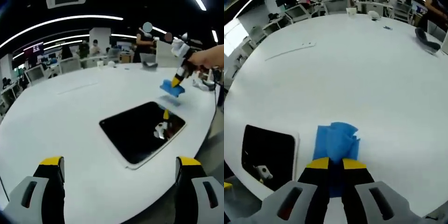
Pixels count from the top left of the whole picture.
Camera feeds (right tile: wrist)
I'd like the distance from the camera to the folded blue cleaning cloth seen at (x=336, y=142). 10.6 cm
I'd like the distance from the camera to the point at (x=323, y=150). 11.5 cm
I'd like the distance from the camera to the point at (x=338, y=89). 22.7 cm
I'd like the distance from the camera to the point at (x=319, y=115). 21.0 cm
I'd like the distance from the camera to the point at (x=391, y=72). 22.8 cm
